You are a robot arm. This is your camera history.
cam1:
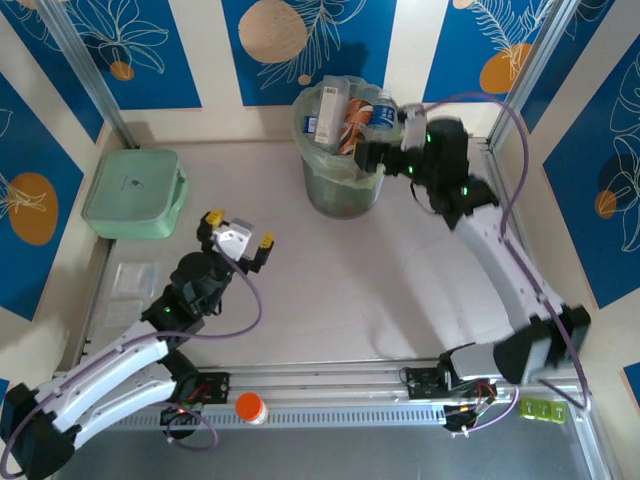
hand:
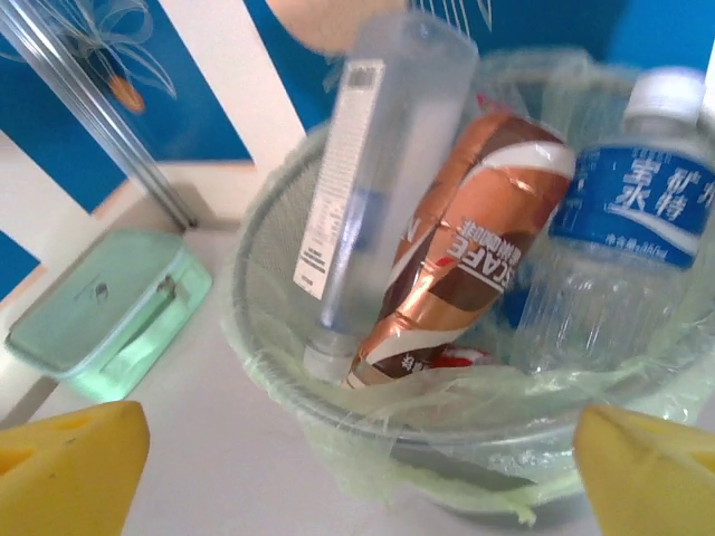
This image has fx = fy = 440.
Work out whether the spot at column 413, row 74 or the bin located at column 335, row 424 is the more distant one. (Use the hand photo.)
Between the bin located at column 335, row 424 and the spot at column 413, row 74, the one that lies farther from the camera is the spot at column 413, row 74.
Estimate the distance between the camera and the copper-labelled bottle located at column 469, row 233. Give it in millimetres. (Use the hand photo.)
The range from the camera to the copper-labelled bottle located at column 469, row 233 is 196 millimeters.
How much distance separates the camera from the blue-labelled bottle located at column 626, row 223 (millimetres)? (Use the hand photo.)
From the lens, the blue-labelled bottle located at column 626, row 223 is about 190 millimeters away.
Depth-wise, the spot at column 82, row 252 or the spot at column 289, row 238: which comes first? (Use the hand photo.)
The spot at column 82, row 252 and the spot at column 289, row 238 differ in depth, and the closer of them is the spot at column 289, row 238.
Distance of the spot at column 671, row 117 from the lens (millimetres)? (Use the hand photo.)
Seen from the camera, the spot at column 671, row 117 lies at a depth of 202 millimeters.
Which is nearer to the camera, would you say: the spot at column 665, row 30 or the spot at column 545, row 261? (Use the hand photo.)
Depth-wise, of the spot at column 665, row 30 and the spot at column 545, row 261, the nearer is the spot at column 545, row 261.
